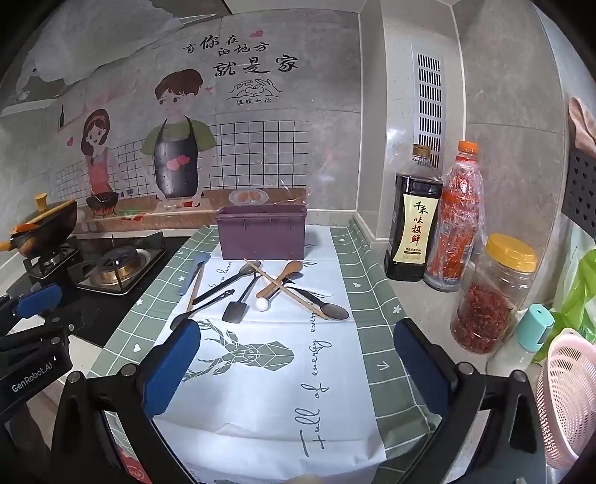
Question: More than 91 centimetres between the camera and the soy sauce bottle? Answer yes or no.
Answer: No

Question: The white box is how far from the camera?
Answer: I'd need a view that shows the white box, and this one doesn't.

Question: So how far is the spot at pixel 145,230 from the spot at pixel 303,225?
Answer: 57.8 centimetres

